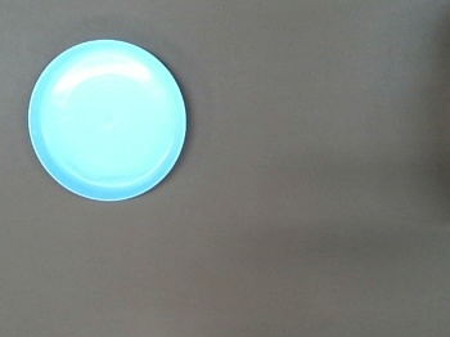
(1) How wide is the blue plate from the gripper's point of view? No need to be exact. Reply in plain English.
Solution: Roughly 185 mm.
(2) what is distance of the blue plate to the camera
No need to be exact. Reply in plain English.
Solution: Depth: 588 mm.
